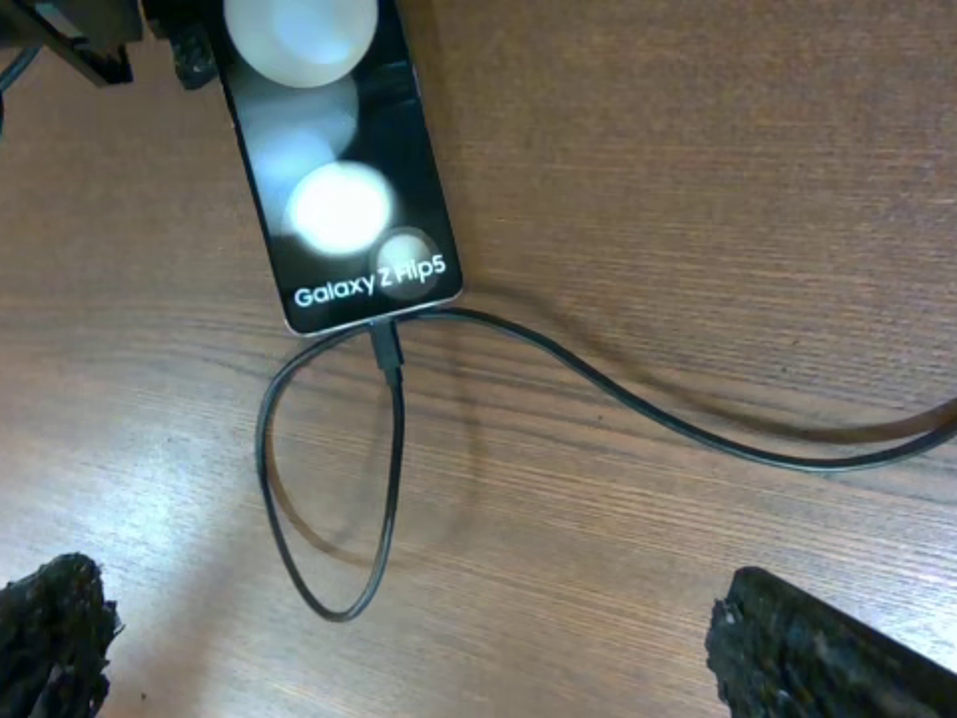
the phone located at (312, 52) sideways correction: Left: 4 cm.
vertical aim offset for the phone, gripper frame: Up: 7 cm.
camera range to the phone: 23 cm.
